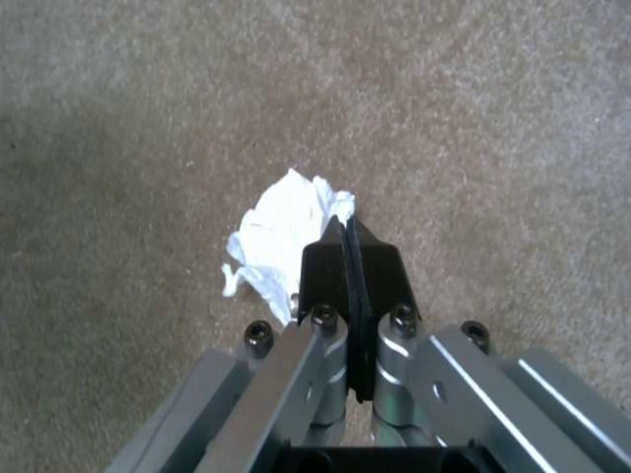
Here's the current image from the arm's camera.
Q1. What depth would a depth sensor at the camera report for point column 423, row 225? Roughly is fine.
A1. 225 millimeters

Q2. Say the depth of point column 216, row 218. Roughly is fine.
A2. 233 millimeters

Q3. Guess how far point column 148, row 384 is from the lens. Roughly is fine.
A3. 208 millimeters

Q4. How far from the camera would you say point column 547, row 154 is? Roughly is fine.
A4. 236 millimeters

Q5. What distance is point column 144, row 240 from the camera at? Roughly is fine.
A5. 231 millimeters

